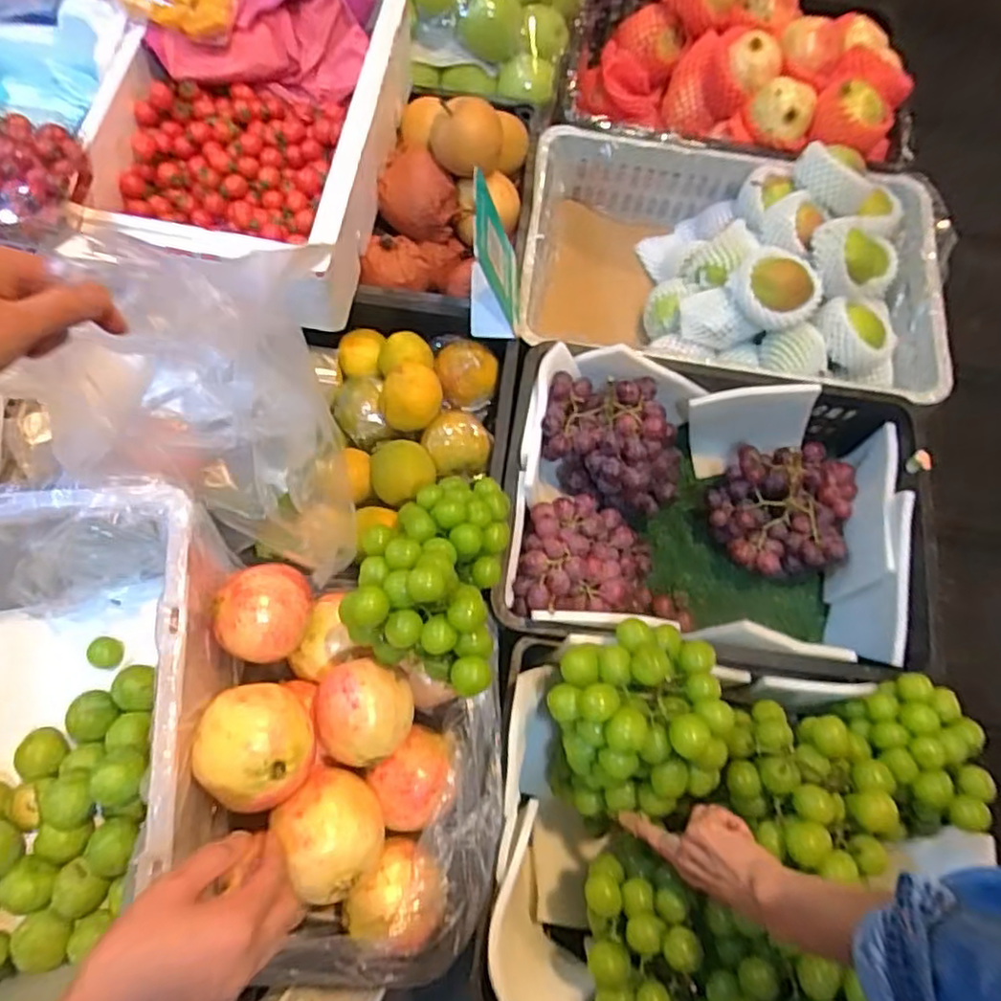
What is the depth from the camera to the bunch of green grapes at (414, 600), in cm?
58.8
